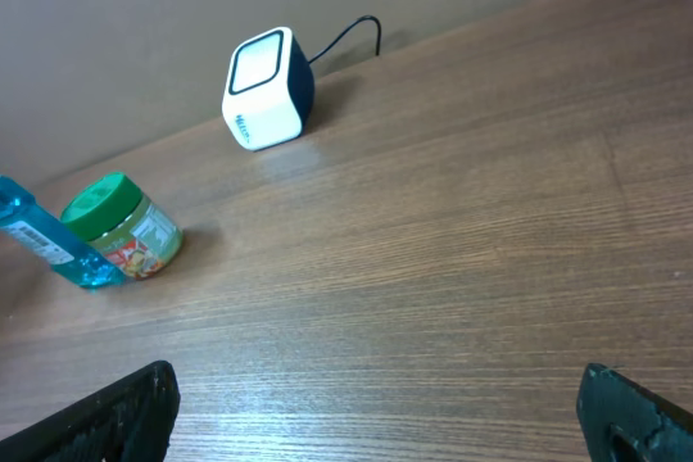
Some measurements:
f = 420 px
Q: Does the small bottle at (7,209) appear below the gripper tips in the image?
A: no
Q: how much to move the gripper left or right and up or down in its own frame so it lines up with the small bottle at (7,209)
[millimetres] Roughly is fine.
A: 324 to the left, then 61 down
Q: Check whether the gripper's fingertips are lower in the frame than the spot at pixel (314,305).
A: yes
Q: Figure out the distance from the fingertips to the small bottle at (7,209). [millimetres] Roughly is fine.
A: 418
